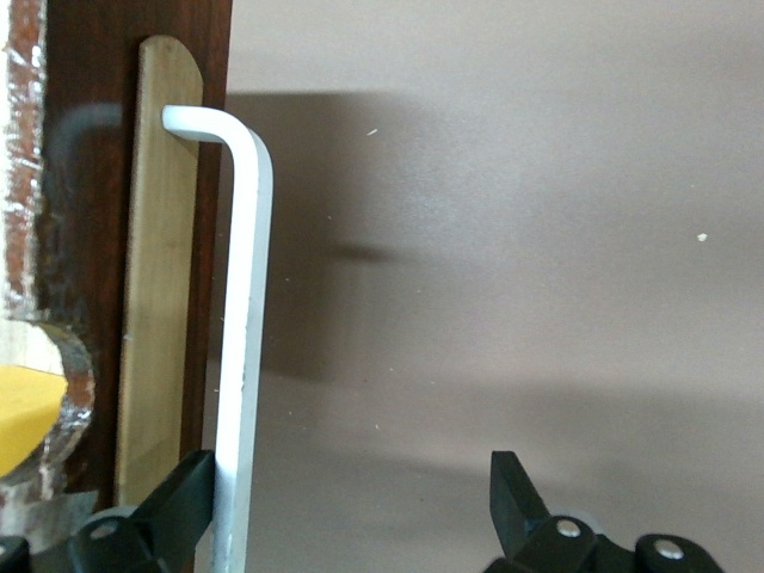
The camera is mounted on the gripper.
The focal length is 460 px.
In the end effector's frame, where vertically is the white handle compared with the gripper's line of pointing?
Moving 11.3 centimeters up aligns it.
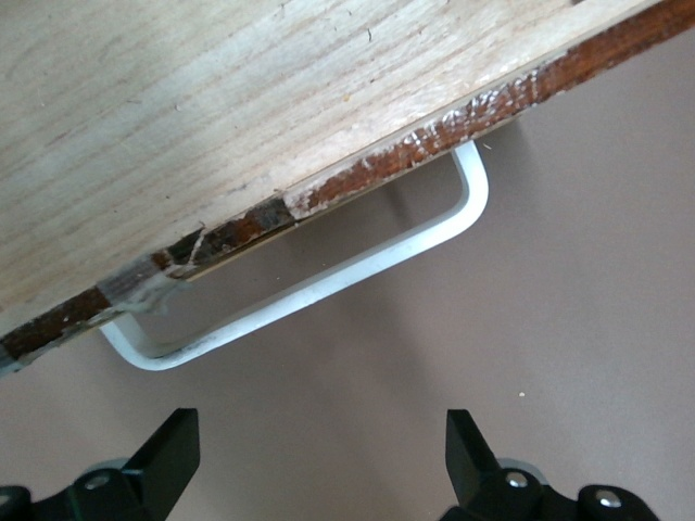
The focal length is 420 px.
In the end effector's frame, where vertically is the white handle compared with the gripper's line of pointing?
Moving 2.2 centimeters up aligns it.
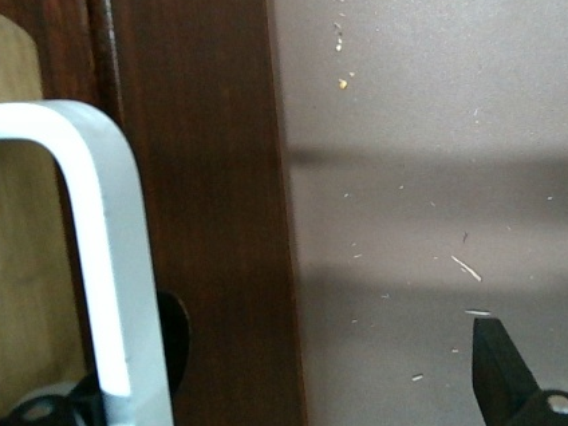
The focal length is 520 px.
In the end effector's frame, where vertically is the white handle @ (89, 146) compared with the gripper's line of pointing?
Moving 6.6 centimeters up aligns it.
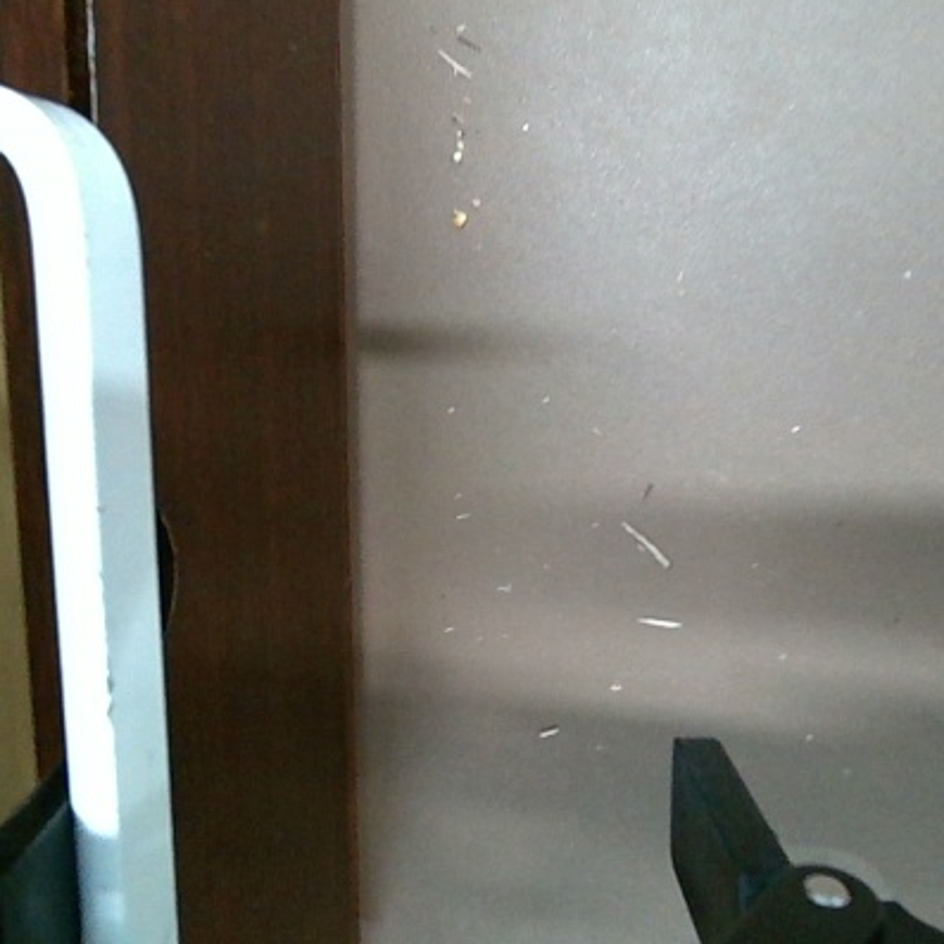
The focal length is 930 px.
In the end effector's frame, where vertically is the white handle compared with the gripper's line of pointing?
Moving 8.7 centimeters up aligns it.
